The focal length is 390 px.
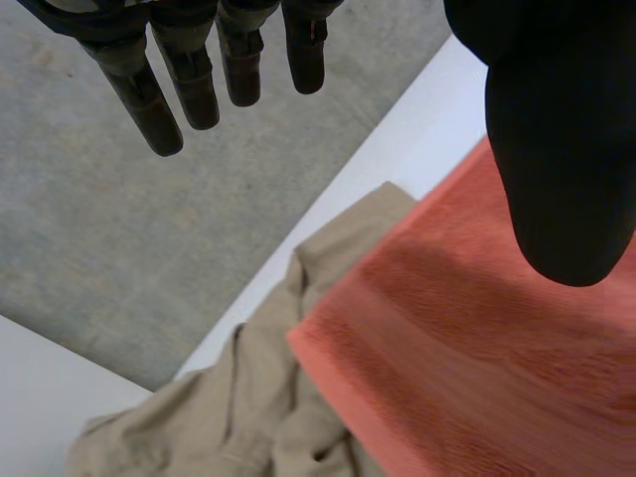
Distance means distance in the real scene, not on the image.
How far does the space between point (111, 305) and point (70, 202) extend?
0.164m

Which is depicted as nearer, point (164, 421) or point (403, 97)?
point (164, 421)

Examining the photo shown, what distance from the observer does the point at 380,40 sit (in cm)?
62.3

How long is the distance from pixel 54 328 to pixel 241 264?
0.950ft

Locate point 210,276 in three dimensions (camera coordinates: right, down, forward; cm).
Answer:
(-17.5, 5.6, 62.6)

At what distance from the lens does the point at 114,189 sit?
0.556m

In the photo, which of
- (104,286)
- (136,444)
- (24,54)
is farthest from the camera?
(104,286)

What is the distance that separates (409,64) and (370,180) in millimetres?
265

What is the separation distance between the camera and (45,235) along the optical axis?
21.36 inches

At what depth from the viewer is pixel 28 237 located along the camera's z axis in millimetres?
537

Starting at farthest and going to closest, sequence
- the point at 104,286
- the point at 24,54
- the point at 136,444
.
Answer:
the point at 104,286 > the point at 24,54 > the point at 136,444

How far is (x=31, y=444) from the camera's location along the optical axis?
40.1 centimetres

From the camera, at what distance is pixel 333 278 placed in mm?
367

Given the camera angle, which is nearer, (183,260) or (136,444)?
(136,444)

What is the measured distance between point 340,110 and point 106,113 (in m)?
0.342

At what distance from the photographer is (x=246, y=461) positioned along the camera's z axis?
0.224 meters

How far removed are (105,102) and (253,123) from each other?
203 millimetres

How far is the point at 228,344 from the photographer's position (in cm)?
36.3

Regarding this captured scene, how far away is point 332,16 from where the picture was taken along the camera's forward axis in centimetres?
59.4

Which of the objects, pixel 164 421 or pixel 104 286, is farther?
pixel 104 286

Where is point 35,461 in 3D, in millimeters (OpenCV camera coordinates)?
(-283, 220, 387)

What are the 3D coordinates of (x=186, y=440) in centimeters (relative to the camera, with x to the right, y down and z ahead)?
(-11.1, 16.6, 32.3)

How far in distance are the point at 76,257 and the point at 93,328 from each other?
113 millimetres
